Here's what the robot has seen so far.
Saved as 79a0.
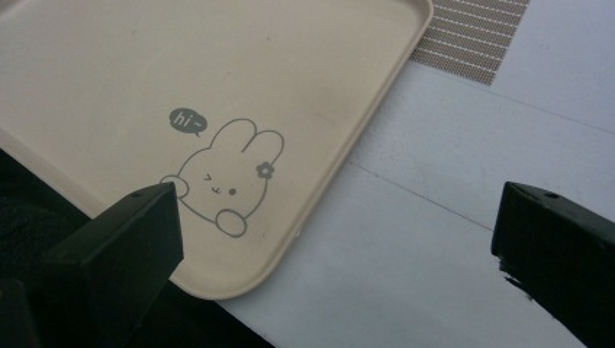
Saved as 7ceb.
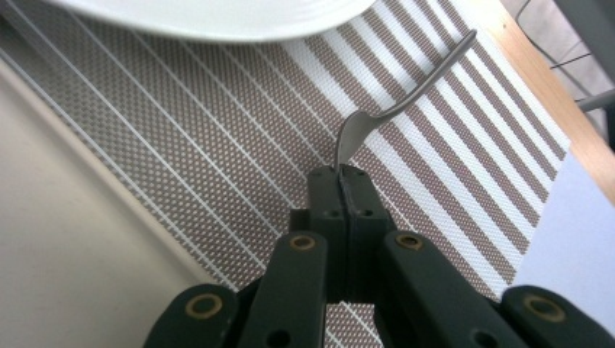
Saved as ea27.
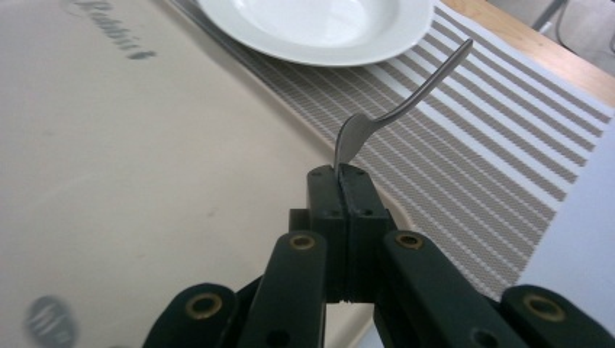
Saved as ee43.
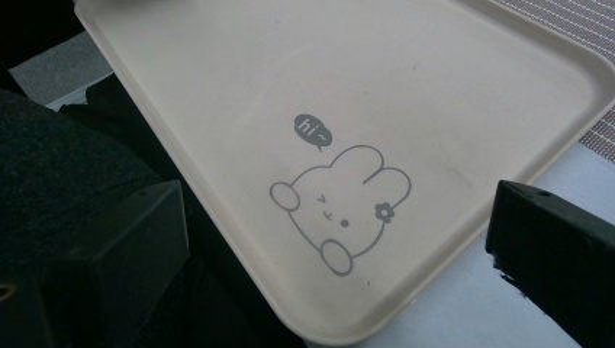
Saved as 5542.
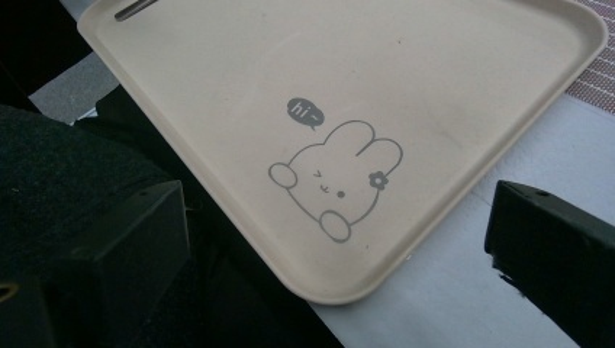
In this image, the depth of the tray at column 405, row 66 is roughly 22.7 cm.
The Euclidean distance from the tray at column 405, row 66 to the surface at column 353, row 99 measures 4.7 cm.
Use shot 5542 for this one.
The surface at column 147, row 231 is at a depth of 7.1 cm.
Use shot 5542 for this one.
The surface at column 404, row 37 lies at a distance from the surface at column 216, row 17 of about 17.0 cm.
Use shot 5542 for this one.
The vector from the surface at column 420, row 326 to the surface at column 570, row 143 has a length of 13.8 cm.
